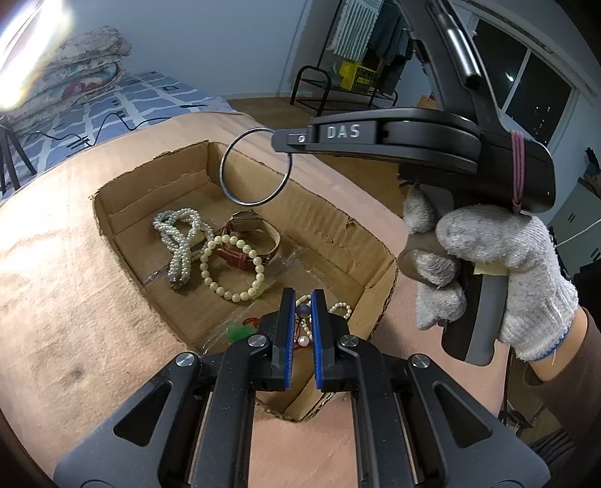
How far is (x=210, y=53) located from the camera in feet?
3.72

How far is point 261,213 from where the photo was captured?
27.0cm

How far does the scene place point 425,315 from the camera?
0.398ft

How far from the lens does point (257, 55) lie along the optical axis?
1.39 m

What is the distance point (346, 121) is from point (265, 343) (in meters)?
0.10

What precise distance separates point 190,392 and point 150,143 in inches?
16.81

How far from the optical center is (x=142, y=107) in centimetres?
48.6

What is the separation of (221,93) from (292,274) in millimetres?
1781

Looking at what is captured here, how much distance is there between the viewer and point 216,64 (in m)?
1.24

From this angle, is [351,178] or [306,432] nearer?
[306,432]

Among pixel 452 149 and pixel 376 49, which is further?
pixel 376 49

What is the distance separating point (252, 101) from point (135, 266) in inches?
72.13

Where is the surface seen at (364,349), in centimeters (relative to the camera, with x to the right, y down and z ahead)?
(2.3, 4.2, 7.6)

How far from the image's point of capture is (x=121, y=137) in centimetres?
32.6

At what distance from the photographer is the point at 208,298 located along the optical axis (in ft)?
0.62

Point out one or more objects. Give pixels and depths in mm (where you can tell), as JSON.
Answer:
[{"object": "tan blanket", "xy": [63, 285]}, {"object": "thin metal bangle", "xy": [256, 166]}, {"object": "coiled pearl strand", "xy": [180, 240]}, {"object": "cream bead bracelet", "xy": [233, 268]}, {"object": "open cardboard box", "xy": [331, 222], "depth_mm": 229}, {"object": "brown leather-strap watch", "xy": [247, 240]}]

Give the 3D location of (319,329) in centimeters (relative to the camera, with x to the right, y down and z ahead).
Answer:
(0.8, 3.9, 9.1)

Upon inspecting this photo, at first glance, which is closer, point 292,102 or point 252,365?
point 252,365
